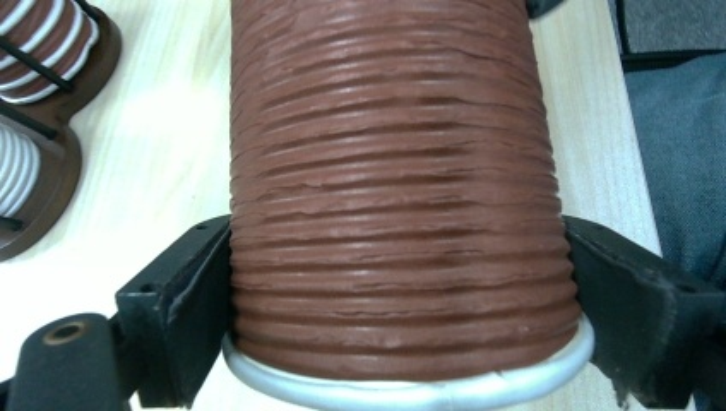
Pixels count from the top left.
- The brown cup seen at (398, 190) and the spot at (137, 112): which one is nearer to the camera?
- The brown cup seen at (398, 190) is nearer the lens.
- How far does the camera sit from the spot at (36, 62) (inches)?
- The depth is 9.4 in.
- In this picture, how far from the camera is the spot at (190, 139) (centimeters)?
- 23.7 cm, roughly.
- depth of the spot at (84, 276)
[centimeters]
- Close to 21.8 cm.
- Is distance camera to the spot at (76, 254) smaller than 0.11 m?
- No
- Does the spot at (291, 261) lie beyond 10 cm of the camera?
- No
